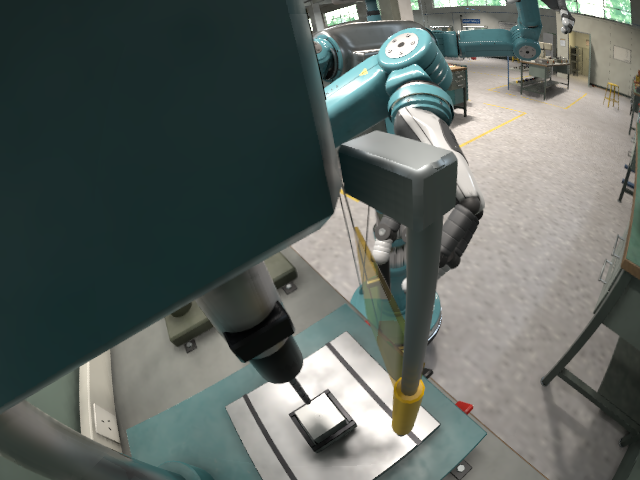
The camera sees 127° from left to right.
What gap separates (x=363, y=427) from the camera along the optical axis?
33.0cm

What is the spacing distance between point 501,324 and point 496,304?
0.473ft

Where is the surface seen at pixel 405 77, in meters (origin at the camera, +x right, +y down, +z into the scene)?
(0.082, -0.155, 0.238)

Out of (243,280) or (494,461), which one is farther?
(494,461)

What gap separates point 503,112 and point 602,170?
235.6 cm

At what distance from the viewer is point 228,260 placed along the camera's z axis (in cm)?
8.9

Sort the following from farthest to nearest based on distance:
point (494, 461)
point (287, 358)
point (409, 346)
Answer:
point (494, 461) > point (287, 358) > point (409, 346)

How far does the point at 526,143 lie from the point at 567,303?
268.6cm

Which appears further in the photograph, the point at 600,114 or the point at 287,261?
the point at 600,114

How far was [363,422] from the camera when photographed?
13.24 inches

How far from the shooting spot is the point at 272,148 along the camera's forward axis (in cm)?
8.1

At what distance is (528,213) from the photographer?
6.505ft

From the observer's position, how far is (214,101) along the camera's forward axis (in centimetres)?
6.5

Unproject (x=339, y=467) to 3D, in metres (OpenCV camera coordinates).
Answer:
(0.025, 0.293, 0.291)

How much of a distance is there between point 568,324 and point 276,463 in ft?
5.736

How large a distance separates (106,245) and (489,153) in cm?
367.0

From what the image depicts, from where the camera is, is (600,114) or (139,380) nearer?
(139,380)

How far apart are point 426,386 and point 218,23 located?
45.4cm

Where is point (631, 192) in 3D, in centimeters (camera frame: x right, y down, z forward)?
(304.8, -46.5, 160.0)

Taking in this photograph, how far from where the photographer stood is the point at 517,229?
187.6 cm

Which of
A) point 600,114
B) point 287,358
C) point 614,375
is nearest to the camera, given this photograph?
point 287,358

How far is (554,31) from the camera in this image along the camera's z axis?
8.416 meters

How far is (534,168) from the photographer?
8.195 feet
